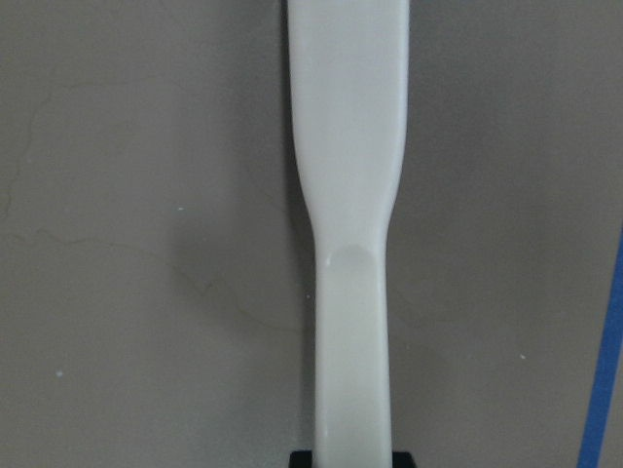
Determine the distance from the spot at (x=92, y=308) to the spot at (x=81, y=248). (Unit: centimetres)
Approximately 2.9 centimetres.
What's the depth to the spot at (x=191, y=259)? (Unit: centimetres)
Its depth is about 20.7 centimetres.
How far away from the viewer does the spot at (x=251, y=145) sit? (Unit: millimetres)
I'd estimate 201 millimetres.
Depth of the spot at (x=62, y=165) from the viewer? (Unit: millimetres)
Its depth is about 203 millimetres.
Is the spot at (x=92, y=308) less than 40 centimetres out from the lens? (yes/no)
Yes.
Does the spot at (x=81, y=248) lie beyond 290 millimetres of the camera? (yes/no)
No.
